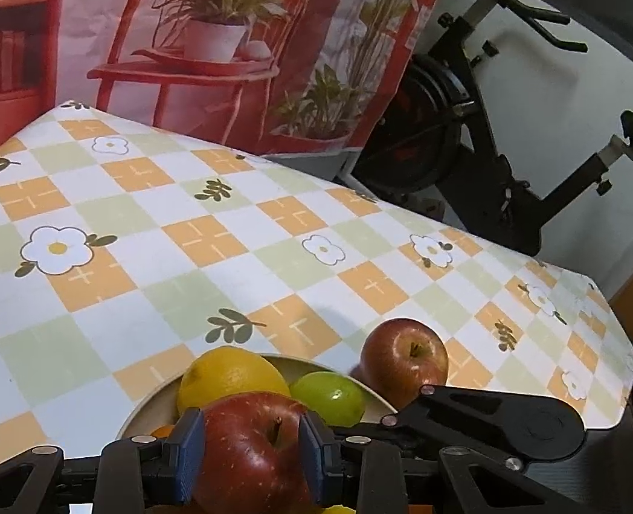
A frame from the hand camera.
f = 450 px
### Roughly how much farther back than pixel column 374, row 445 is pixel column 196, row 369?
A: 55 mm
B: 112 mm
B

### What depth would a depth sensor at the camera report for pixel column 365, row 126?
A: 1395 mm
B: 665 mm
A

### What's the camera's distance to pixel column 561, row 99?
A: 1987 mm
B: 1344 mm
B

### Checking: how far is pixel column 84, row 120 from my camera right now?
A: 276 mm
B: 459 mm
B

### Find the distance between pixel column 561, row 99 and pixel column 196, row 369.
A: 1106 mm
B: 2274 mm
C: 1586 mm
C

